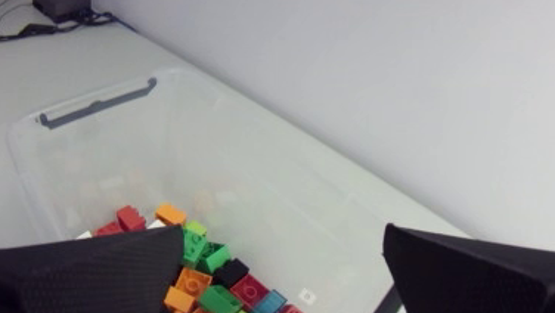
(1) Could you figure out which of the spot at pixel <545, 42> and the spot at pixel <316, 126> is farther away?
Solution: the spot at pixel <316, 126>
(2) Depth to the container seen at <124, 120>, please.
Solution: 29.8 centimeters
(3) camera to the spot at pixel <87, 14> distance pls
Solution: 75.9 centimeters
(4) How far away does the spot at pixel <87, 22> sit from the point where this was shot?
Solution: 73.5 centimeters
(5) how far between the container seen at <124, 120> and the spot at pixel <545, 42>
Solution: 51.5 centimeters
(6) What's the distance from my viewpoint to the spot at pixel <188, 213>?
Solution: 37.1 centimeters
